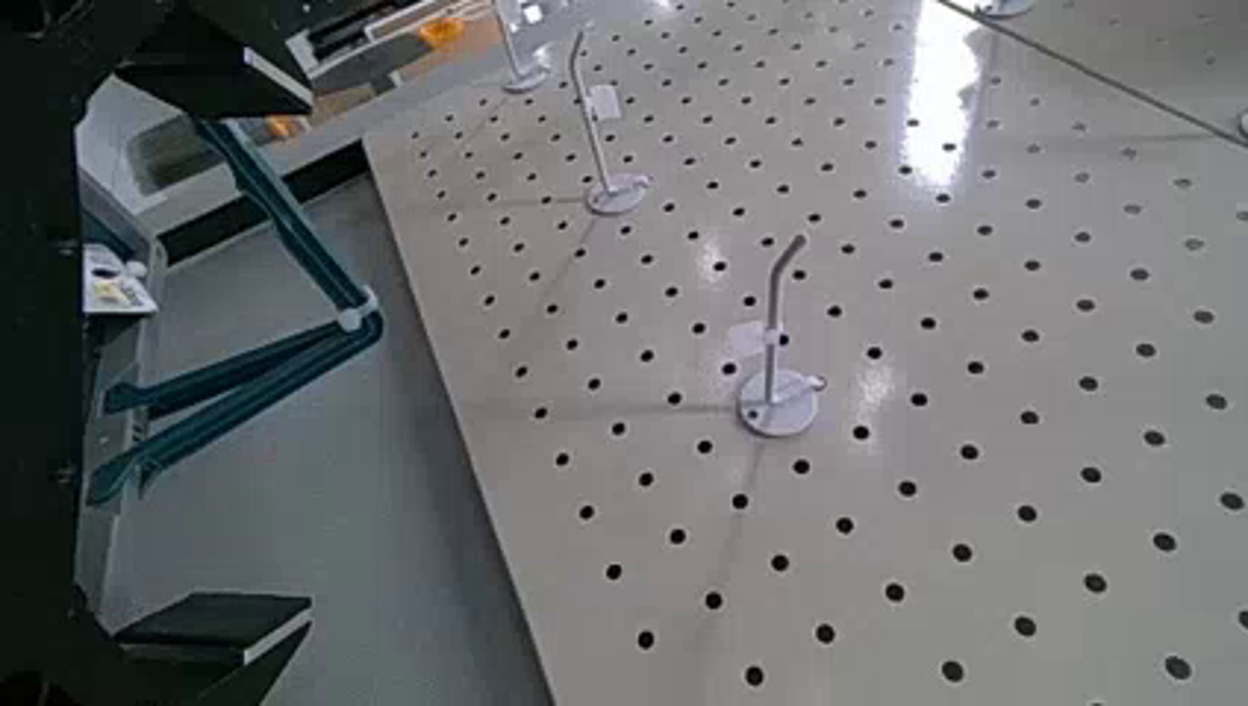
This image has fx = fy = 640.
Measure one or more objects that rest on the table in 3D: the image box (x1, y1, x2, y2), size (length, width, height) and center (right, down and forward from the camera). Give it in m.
metal hook stand: [739, 235, 827, 438], [0.031, 0.031, 0.089], [0.058, -0.002, 0.244] m

